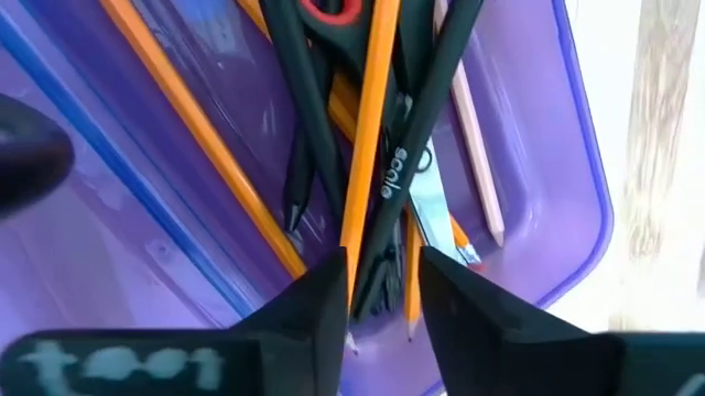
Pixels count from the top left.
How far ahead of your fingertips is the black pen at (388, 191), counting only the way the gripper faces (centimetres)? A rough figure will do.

2

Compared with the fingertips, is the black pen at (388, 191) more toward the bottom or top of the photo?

top

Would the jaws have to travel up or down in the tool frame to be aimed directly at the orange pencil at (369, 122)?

up

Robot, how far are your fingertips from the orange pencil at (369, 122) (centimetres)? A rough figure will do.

4

